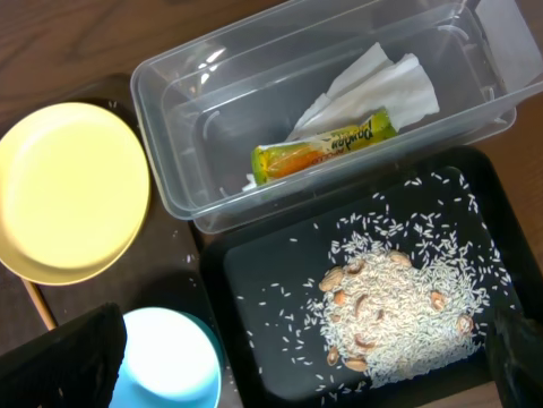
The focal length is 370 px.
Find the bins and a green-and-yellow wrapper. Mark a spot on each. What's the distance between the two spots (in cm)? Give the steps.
Bins: pixel (316, 368), depth ~ 33.6 cm
Green-and-yellow wrapper: pixel (321, 147), depth ~ 33.1 cm
Offset across the image ~ 20.1 cm
Depth offset = 33.6 - 33.1 = 0.5 cm
Distance = sqrt(offset across the image**2 + depth offset**2) = sqrt(20.1**2 + 0.5**2) = 20.1 cm
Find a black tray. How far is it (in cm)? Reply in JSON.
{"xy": [259, 282], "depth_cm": 35.2}
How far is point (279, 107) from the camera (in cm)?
37.3
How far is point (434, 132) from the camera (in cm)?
29.3
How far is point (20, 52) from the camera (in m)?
0.416
